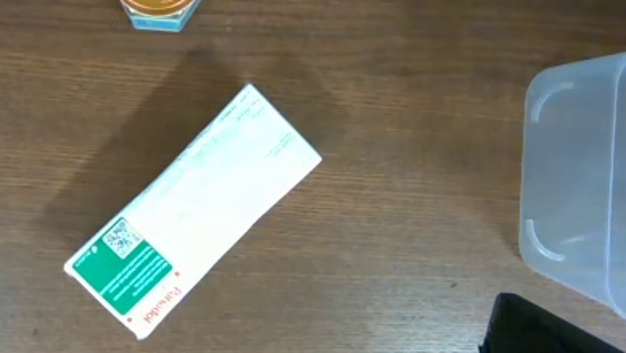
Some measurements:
how far between the surface at <578, 102> and the surface at <256, 158>
Give it in cm. about 15.8 cm
Please tell me the depth of the surface at <269, 112> as seen from the camera. Give it in cm. about 24.3 cm
What distance separates the surface at <238, 141> from the surface at <414, 128>? Give it in cm. about 10.4 cm
If I'm looking through this camera, how far away is the surface at <240, 58>? Give it in cm. about 26.7 cm
How far away does the surface at <414, 128> sit from the point where this was shot? Give it in cm. about 29.4 cm
How far off is the surface at <238, 141> from whoever took this picture? Give it in cm. about 24.0 cm
Check: the surface at <256, 158> nearer than 60 cm to camera? yes
